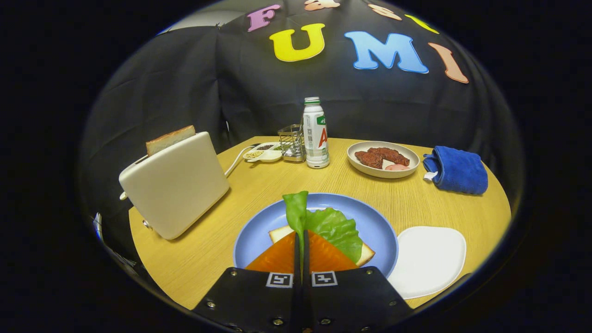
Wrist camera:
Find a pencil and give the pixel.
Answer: not found
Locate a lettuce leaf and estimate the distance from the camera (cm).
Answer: <334, 229>, 15.5 cm
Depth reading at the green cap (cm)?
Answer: 32.1
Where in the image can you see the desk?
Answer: <259, 185>
